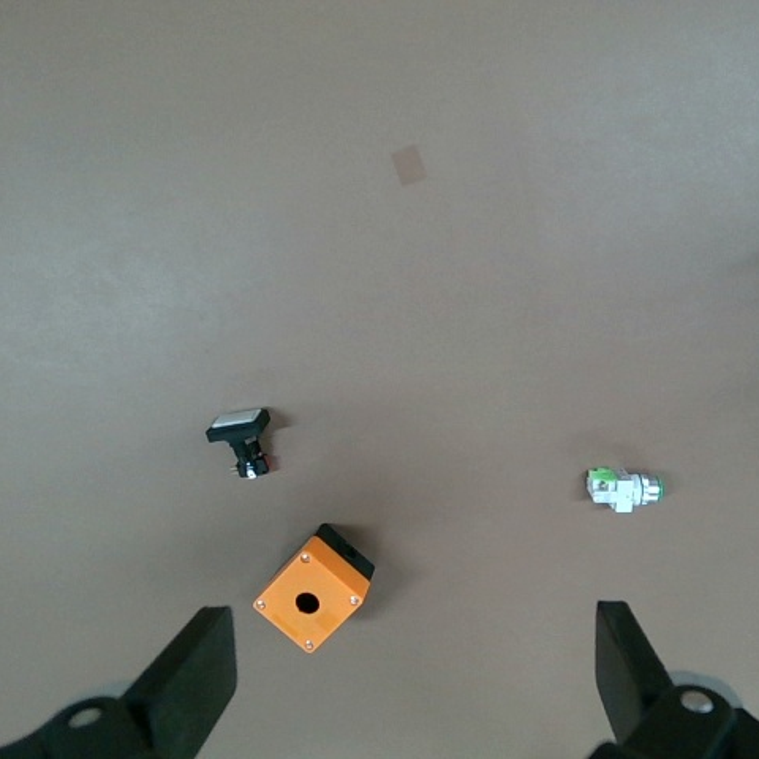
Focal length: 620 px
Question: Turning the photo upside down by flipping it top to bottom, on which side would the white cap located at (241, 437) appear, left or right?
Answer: Left.

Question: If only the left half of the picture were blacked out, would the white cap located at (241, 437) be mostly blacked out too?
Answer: Yes.

